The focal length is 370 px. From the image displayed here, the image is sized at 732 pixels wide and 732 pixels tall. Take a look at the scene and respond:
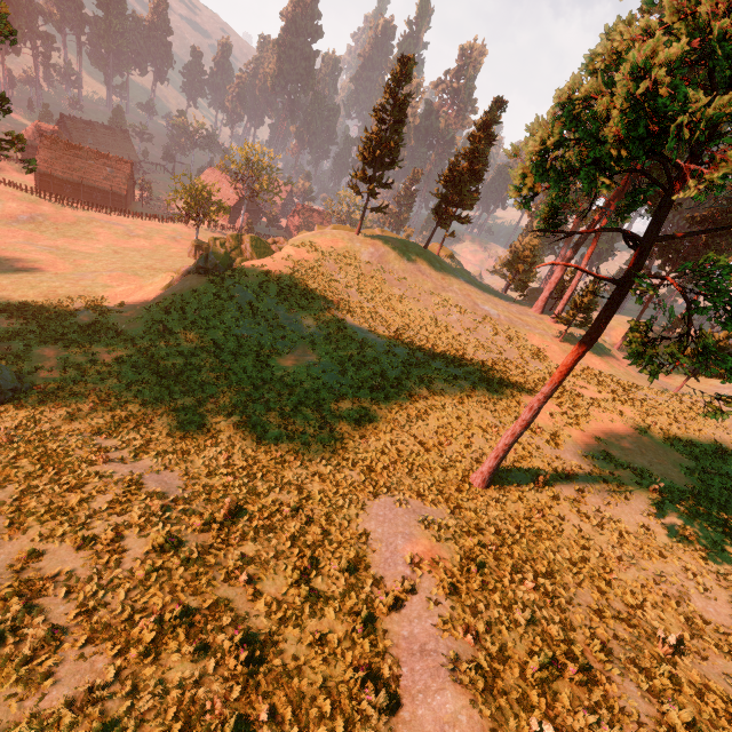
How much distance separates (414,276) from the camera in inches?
1555

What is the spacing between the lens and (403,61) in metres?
33.3

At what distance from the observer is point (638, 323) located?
10.4 meters

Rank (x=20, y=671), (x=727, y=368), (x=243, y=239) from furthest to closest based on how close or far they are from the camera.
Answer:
(x=243, y=239) > (x=727, y=368) > (x=20, y=671)

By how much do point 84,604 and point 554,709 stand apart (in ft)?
36.7

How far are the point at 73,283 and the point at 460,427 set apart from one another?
36.8m

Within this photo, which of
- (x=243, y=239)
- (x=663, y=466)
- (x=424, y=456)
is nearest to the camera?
(x=424, y=456)

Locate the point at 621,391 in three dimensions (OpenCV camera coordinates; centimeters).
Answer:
(2065, 208, 2956)

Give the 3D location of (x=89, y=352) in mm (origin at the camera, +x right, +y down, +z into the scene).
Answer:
(-17263, -822, 22875)

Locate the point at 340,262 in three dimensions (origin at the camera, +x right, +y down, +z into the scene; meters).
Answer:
(-2.62, -10.54, 37.28)

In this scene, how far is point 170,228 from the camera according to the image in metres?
61.4

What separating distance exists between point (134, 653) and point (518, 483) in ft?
50.9

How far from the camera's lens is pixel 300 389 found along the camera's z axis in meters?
22.4

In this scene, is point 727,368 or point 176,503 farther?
point 176,503

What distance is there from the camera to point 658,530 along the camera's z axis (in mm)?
15203

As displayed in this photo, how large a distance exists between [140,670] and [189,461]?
30.7ft

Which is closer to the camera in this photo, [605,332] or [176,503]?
[176,503]

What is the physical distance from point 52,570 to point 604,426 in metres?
27.1

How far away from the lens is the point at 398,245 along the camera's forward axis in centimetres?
4181

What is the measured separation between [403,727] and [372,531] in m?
5.97

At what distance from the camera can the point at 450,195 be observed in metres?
43.9

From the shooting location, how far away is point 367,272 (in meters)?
37.8

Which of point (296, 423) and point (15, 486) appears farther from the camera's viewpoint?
point (296, 423)
